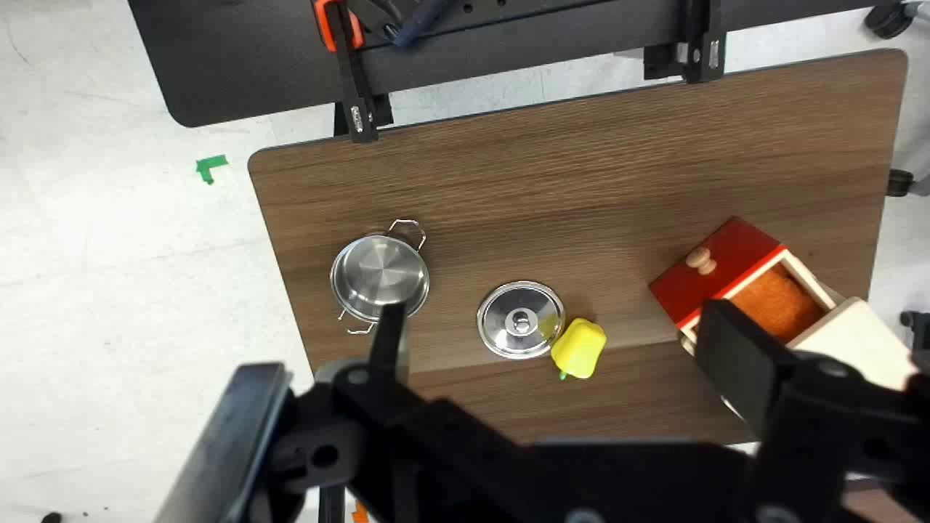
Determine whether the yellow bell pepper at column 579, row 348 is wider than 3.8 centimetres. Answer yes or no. yes
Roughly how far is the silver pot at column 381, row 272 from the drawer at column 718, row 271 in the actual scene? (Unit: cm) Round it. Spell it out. thirty-four centimetres
